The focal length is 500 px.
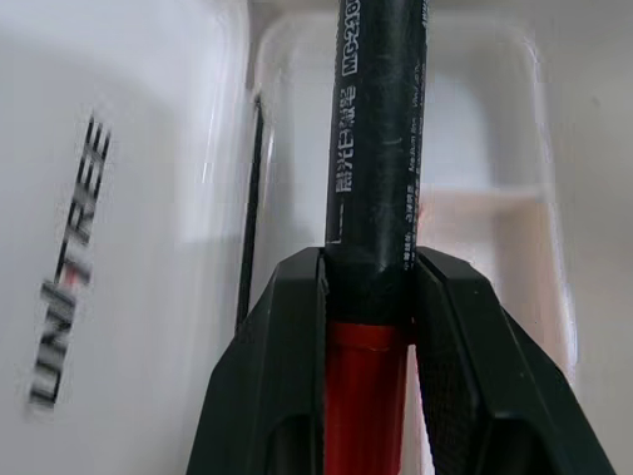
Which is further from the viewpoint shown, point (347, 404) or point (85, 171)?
point (85, 171)

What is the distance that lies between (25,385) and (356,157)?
0.277ft

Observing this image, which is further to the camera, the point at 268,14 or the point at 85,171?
the point at 268,14

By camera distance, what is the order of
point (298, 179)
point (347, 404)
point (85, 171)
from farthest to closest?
point (298, 179)
point (85, 171)
point (347, 404)

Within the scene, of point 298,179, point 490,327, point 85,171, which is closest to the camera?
point 490,327

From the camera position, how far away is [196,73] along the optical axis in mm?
160

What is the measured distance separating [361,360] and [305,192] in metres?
0.081

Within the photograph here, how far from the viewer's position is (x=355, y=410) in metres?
0.091

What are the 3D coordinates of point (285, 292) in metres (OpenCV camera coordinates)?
(-0.005, 0.008, 0.077)

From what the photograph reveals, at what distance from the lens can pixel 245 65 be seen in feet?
0.546

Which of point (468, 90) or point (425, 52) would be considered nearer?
point (425, 52)

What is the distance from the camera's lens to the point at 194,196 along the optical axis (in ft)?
0.489

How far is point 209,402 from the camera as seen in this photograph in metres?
0.063

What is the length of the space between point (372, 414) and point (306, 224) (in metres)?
0.077

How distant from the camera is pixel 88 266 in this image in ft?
0.406

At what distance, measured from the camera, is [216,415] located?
6.2 centimetres

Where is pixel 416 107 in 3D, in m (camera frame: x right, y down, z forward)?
(0.019, -0.025, 0.093)

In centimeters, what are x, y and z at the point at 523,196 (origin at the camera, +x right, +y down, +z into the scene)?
(6.8, -1.4, 16.1)

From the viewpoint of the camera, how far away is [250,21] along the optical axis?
0.171 m

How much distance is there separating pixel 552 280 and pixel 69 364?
13.8cm

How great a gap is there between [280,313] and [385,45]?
0.053m

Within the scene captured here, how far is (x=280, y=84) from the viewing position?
0.548ft
